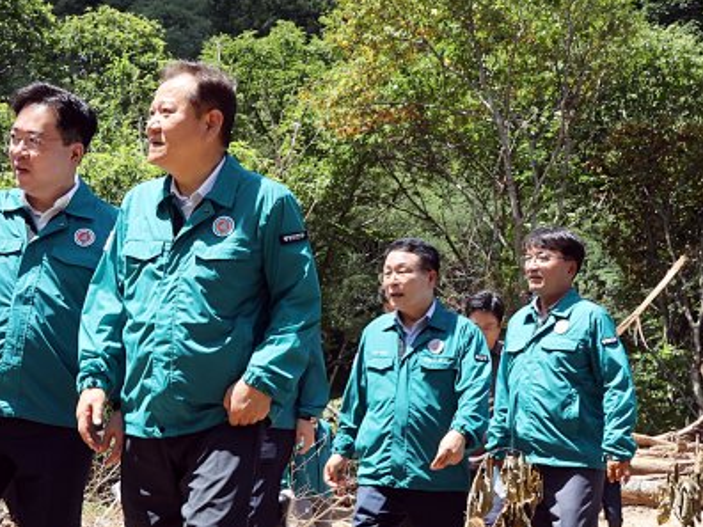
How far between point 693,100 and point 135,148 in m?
8.22

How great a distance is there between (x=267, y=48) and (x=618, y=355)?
2150cm

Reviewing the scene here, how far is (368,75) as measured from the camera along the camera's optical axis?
17545mm

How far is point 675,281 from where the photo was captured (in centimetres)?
1813

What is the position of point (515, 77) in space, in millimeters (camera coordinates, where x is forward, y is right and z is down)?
(17011, 2225, -2521)

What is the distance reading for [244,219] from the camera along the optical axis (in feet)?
11.3

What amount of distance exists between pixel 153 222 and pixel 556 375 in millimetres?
2167

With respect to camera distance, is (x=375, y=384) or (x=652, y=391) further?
(x=652, y=391)

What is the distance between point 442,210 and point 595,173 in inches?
116

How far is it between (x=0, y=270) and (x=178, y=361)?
30.0 inches

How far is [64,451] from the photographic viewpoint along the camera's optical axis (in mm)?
3681

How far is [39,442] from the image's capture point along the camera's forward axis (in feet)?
12.0

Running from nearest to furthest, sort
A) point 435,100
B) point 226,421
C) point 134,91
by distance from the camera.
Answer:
point 226,421
point 435,100
point 134,91

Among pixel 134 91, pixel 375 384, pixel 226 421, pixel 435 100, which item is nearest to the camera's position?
pixel 226 421

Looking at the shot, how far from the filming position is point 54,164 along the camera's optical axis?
379 cm

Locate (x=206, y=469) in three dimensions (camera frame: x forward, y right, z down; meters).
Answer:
(3.30, -0.39, 0.56)

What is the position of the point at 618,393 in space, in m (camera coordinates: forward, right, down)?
(4.94, 1.07, 0.52)

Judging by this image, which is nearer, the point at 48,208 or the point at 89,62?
the point at 48,208

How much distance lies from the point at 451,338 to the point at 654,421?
44.8ft

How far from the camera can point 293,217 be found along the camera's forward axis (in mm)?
3509

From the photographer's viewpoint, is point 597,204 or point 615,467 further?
point 597,204

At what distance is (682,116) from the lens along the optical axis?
18.4 meters

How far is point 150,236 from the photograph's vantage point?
3.50m
